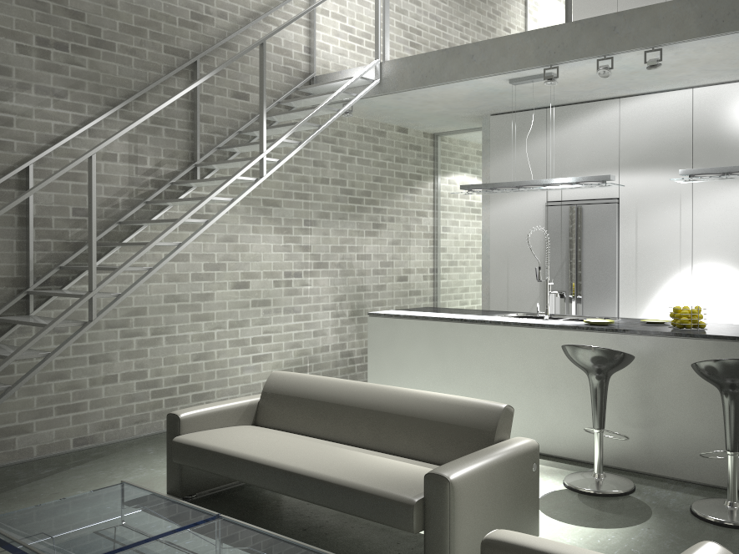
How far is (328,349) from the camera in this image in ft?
25.6

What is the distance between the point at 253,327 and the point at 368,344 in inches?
46.3

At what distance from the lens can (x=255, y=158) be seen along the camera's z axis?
5.79 metres

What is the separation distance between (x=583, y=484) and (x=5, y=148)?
4.52 m

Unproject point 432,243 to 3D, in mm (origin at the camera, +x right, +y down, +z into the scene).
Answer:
(778, -420, 9168)

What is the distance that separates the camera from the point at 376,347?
6.51 m

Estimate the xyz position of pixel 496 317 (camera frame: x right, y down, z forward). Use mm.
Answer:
(1032, 329, 6005)

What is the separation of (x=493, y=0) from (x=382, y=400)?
25.0 feet

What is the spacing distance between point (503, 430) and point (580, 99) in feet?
14.3

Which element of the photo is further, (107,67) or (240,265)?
(240,265)

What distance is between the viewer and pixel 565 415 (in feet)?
17.6

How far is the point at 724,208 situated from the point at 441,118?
10.2 ft

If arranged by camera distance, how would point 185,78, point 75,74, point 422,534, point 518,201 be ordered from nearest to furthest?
point 422,534 → point 75,74 → point 185,78 → point 518,201

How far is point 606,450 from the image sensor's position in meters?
5.16

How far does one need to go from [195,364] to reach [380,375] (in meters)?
1.61

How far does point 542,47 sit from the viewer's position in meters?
5.84

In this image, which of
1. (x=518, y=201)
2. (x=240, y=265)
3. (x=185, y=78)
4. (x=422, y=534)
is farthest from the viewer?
(x=518, y=201)

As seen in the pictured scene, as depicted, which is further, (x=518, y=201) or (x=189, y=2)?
(x=518, y=201)

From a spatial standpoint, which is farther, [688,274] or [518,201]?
[518,201]

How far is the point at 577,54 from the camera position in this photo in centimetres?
564

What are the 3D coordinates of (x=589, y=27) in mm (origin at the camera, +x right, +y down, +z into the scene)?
(1681, -1901, 5570)

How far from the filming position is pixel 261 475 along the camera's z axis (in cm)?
389

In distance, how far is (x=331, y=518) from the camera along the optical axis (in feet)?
13.8
